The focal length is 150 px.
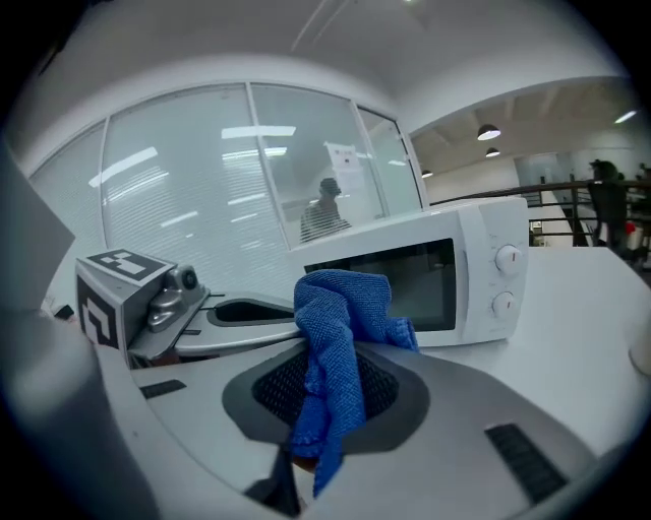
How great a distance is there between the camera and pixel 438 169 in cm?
285.3

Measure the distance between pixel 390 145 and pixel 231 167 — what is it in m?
1.787

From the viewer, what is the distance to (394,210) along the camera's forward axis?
1535 mm

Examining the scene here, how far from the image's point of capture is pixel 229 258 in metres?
0.757

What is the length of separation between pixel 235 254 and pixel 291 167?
26.38 inches

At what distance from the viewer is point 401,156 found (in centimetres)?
169.3

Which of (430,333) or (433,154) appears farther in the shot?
(433,154)

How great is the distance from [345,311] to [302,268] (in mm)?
233

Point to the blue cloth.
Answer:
(340, 339)

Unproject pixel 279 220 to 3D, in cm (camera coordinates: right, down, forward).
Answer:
(-31.0, -25.0, 90.5)

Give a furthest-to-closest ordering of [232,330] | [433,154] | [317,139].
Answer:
[433,154] → [317,139] → [232,330]

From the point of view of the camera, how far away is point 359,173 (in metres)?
1.257

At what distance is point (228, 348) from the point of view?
0.076m

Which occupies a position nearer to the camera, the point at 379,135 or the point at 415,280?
the point at 415,280

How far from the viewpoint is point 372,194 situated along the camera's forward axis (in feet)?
4.458

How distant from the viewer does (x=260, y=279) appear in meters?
0.854

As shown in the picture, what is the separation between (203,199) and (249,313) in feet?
2.919

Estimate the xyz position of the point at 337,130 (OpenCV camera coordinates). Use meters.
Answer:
(0.065, -1.157, 1.117)
